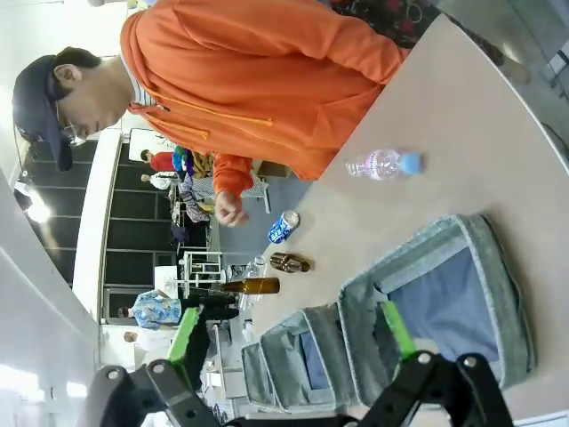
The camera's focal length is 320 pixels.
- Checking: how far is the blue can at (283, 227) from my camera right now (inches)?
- roughly 35.6 inches
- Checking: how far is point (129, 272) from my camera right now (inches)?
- roughly 247.5 inches
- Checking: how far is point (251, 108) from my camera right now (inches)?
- roughly 23.8 inches
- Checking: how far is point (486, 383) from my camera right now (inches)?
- roughly 3.0 inches
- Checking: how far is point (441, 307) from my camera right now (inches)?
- roughly 16.7 inches
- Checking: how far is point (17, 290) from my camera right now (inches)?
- roughly 87.1 inches
